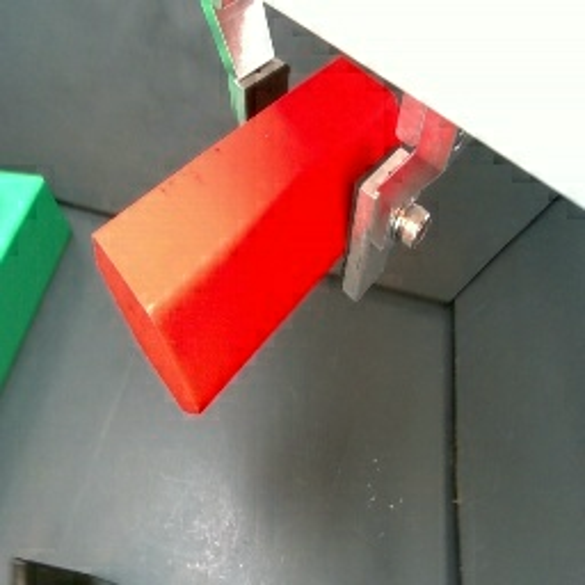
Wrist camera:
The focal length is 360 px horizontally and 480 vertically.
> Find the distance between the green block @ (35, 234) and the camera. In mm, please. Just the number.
297
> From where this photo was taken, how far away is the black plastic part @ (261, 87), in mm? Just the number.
144
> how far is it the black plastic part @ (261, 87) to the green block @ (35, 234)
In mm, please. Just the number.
253
